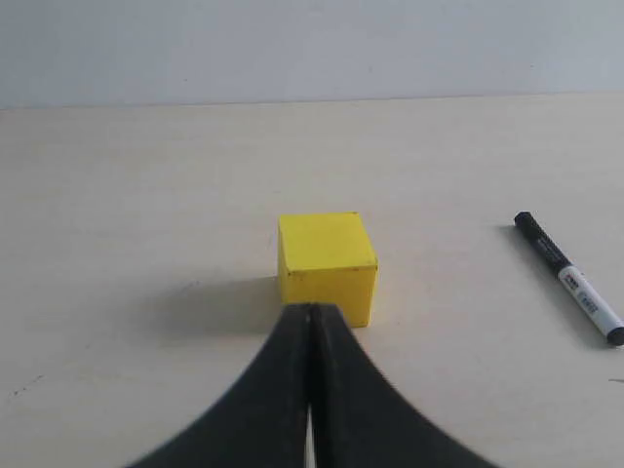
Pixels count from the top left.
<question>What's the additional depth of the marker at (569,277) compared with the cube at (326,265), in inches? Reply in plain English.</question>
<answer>It's 3.0 inches deeper.</answer>
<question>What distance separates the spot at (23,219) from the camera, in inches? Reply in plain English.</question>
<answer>Close to 17.3 inches.</answer>
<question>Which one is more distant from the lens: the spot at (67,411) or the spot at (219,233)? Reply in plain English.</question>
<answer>The spot at (219,233) sits farther back.</answer>
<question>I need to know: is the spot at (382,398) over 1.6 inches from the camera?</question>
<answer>Yes</answer>
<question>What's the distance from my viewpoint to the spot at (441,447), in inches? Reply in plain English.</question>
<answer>2.5 inches or so.</answer>
